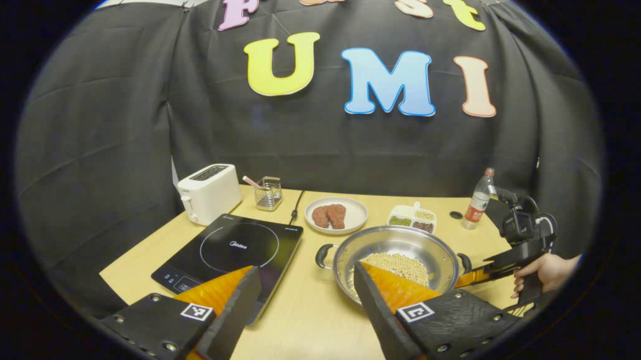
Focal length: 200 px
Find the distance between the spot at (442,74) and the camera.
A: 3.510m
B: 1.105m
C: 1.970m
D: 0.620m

D

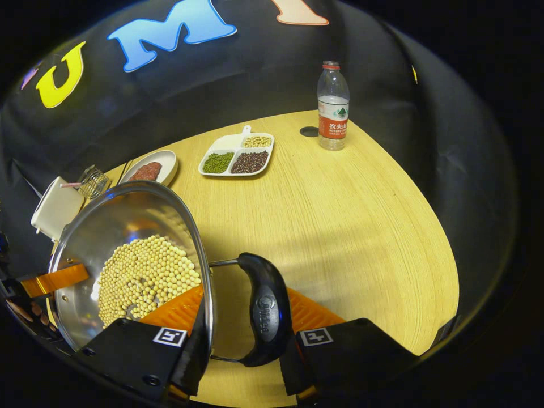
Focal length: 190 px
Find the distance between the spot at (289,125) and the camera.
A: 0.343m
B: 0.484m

B

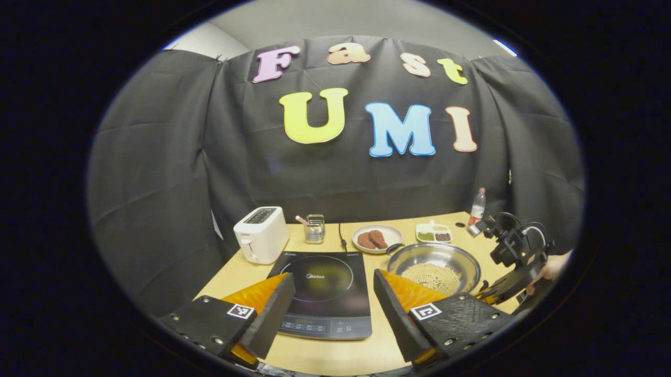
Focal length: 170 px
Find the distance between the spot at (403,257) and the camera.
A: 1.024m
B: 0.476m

B

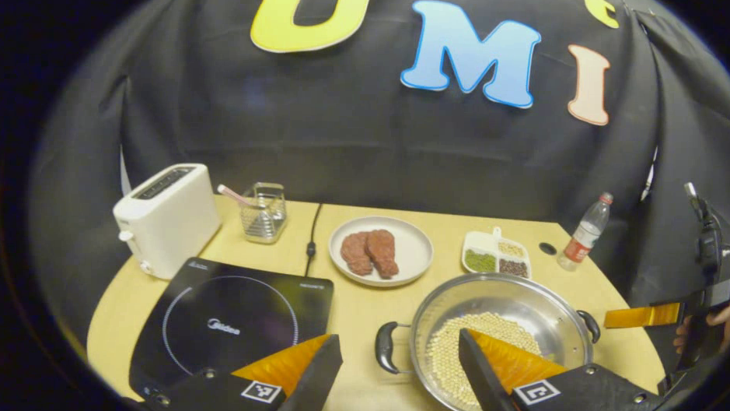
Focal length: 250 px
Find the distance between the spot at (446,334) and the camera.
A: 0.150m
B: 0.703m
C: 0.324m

C

